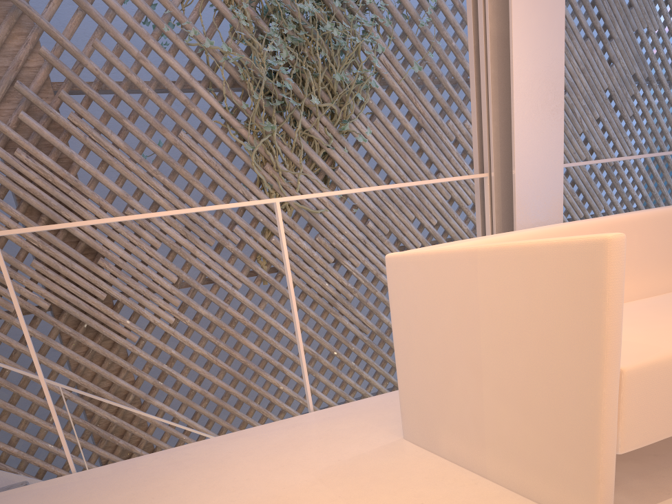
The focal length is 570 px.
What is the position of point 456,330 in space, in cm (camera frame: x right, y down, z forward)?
(18, 11, 89)

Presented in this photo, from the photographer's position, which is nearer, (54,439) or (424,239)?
(424,239)

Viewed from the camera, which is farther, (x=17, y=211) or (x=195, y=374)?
(x=195, y=374)

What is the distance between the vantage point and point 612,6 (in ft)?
13.4

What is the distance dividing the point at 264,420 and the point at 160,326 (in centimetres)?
70

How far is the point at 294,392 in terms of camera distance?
2899 mm

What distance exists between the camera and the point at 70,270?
2.45 m

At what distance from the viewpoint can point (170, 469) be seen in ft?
3.57

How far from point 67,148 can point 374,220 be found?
4.70 feet

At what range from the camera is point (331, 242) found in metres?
3.06

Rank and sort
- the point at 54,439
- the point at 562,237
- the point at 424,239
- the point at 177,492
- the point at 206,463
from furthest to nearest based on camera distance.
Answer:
the point at 54,439, the point at 424,239, the point at 206,463, the point at 177,492, the point at 562,237

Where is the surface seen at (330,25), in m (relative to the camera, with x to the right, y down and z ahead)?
(-0.02, -0.88, 2.93)

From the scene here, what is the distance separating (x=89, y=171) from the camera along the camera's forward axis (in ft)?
8.31

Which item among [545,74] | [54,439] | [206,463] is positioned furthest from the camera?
[54,439]

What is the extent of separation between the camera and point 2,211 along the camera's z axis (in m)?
3.74

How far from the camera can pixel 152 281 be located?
2607 mm

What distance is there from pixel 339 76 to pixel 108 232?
1.27 m

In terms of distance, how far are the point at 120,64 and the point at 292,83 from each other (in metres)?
0.74

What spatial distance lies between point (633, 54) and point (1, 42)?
11.6 ft

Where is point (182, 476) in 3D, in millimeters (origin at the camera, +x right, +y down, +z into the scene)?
(-304, 414, 1039)

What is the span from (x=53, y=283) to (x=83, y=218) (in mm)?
312

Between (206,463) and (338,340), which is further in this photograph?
(338,340)

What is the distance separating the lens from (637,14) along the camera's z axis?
4218mm
